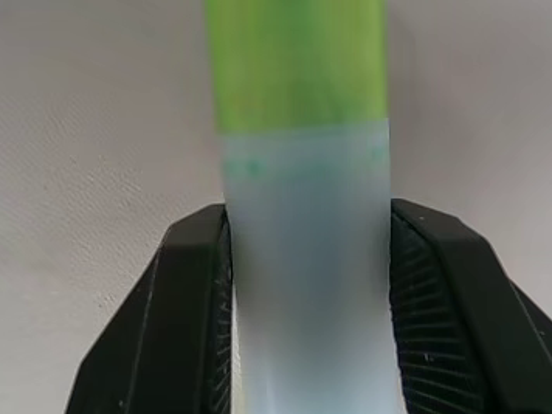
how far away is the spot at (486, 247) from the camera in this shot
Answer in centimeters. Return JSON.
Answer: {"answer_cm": 7.5}
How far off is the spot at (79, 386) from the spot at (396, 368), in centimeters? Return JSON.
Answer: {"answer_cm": 4.9}
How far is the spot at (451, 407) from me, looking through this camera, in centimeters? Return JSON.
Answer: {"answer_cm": 6.8}
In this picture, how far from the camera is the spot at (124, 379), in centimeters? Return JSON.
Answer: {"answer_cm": 6.3}
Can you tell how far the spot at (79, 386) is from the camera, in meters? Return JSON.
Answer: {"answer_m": 0.064}
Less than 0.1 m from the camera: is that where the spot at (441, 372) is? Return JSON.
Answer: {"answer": true}
